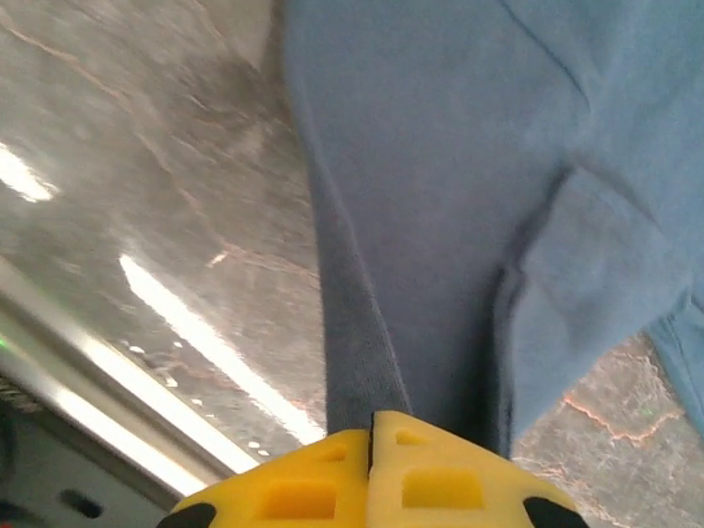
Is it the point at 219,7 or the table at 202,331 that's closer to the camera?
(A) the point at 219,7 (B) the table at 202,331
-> (A) the point at 219,7
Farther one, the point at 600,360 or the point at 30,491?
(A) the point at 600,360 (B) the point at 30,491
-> (A) the point at 600,360
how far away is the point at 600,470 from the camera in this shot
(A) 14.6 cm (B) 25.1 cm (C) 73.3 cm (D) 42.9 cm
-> (B) 25.1 cm
